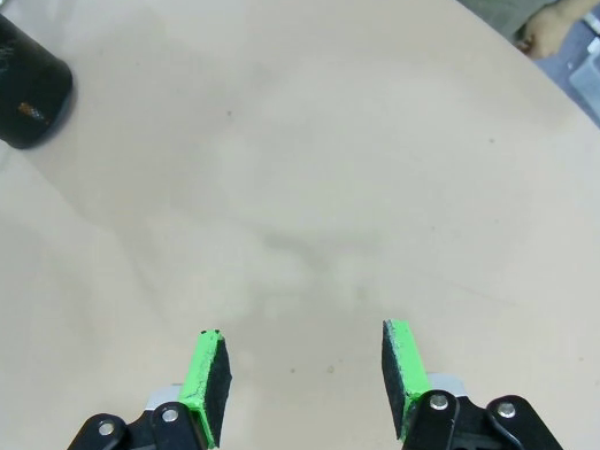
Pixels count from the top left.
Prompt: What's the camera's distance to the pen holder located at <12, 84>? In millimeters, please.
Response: Roughly 207 millimeters from the viewpoint.

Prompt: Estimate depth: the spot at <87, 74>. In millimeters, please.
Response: 291 millimeters, roughly.

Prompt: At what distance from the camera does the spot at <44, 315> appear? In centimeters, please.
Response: 27.1 centimeters or so.

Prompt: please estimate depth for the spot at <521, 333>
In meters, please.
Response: I'd say 0.280 meters.

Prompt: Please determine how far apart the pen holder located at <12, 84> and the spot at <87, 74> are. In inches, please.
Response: Around 3.6 inches.

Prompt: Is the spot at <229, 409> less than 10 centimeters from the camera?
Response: no

